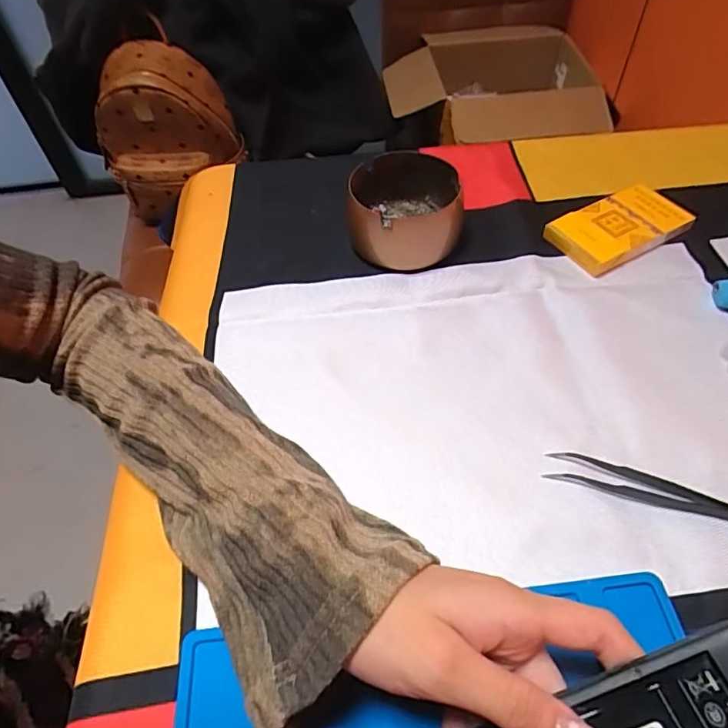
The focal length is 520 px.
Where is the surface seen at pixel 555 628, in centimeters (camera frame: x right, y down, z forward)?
(7.0, 9.7, 19.2)

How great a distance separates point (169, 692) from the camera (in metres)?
0.238

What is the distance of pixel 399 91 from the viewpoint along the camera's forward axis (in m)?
1.001

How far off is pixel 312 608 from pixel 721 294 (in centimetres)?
33.4

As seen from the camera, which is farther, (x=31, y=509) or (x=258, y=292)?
(x=31, y=509)

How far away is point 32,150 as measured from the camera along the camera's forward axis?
171.5 cm

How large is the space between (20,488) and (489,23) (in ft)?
4.893

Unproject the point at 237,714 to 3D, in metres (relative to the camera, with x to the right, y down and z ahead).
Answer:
(-0.055, 0.153, 0.230)

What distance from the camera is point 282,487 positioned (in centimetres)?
23.3

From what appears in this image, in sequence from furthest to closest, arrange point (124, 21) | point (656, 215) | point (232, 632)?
1. point (124, 21)
2. point (656, 215)
3. point (232, 632)

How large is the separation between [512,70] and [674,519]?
3.400 ft

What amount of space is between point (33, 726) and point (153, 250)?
72.6 cm

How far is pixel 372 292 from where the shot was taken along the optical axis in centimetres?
38.5

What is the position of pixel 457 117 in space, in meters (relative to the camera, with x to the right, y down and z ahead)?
(0.172, -0.453, 0.955)

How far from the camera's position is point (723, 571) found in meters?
0.255

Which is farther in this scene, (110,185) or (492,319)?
(110,185)

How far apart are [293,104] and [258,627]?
0.942m

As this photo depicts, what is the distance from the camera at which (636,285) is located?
374 mm

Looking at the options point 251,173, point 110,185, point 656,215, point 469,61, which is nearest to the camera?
point 656,215

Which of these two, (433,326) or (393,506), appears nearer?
(393,506)

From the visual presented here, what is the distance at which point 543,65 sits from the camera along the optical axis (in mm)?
1044

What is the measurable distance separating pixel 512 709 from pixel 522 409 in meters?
0.169

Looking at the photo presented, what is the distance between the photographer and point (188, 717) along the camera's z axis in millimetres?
232
